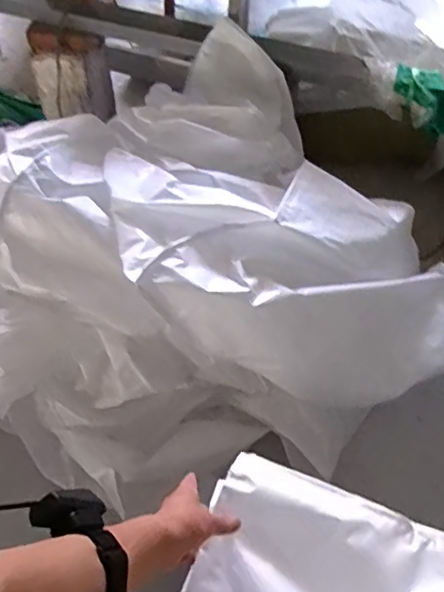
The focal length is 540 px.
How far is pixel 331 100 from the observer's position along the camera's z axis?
1.76m

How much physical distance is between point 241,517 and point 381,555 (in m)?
0.17

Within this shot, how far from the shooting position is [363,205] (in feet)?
4.24

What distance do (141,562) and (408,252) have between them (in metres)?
1.02

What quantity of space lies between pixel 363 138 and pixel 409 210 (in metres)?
0.53

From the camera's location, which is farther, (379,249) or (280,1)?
(280,1)

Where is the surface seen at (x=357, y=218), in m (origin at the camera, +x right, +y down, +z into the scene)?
(0.314, -0.180, 1.255)

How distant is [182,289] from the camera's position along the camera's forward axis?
1.02 metres

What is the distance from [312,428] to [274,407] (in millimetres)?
102

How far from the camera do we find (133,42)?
1.88 metres

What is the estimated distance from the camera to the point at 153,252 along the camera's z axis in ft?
3.42

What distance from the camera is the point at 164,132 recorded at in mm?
1241

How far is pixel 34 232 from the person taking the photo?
106.5 cm

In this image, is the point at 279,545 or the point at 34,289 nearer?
the point at 279,545

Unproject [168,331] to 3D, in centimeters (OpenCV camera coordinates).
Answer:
(-10.9, 7.2, 110.9)

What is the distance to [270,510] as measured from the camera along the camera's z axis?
67.1 cm

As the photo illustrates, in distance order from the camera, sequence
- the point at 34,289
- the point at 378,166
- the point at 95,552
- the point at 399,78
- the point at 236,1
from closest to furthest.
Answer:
the point at 95,552 → the point at 34,289 → the point at 399,78 → the point at 236,1 → the point at 378,166

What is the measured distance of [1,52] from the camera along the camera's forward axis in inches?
83.90

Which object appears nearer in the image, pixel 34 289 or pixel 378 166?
pixel 34 289

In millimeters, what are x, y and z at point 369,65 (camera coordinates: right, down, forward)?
(398, -624, 1452)

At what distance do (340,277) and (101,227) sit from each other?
0.51 m

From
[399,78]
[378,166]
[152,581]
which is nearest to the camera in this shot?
[152,581]

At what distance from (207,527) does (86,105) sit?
159.8cm
